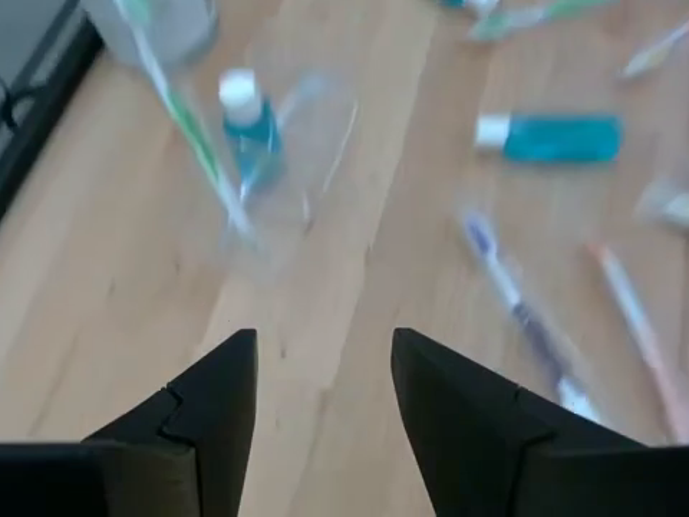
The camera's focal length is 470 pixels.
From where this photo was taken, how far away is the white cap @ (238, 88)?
about 27.0 centimetres
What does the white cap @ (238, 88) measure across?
about 2.3 centimetres
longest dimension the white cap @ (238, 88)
about 3.3 centimetres
